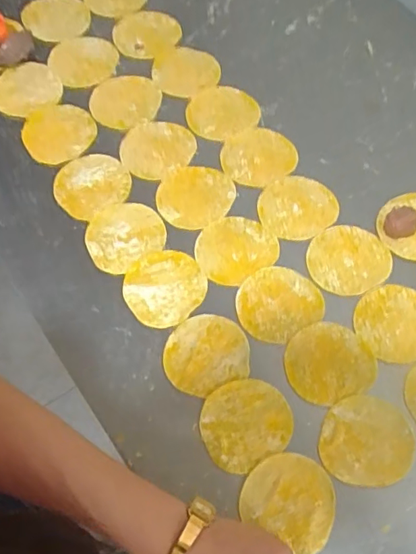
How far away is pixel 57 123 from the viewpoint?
665 millimetres

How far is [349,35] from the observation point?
0.690m

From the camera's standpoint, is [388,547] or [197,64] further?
[197,64]

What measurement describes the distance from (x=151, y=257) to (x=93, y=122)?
0.196m

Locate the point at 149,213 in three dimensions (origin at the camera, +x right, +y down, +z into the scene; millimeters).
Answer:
(-62, -65, 581)

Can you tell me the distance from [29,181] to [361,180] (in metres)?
0.368

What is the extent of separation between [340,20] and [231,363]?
1.576 feet

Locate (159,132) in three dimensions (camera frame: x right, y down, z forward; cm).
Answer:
(-5.4, -16.3, 63.7)

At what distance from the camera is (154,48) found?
2.295ft

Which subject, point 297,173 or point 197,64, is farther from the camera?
point 197,64

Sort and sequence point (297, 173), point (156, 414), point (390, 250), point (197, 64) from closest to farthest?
point (156, 414), point (390, 250), point (297, 173), point (197, 64)

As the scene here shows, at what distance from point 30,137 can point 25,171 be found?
0.048m

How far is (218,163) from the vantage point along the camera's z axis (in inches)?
23.81

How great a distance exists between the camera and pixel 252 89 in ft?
2.185

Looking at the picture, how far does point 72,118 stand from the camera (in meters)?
0.662

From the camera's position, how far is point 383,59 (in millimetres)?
673

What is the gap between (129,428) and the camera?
462 millimetres

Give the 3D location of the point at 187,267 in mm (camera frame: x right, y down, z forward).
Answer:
(-20, -7, 541)

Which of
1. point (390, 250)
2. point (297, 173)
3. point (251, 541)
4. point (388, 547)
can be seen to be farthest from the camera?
point (297, 173)

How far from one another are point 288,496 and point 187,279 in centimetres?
23.4

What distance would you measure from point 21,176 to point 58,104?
0.110m

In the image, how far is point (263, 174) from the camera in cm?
60.1

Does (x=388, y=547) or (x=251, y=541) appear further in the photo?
(x=388, y=547)
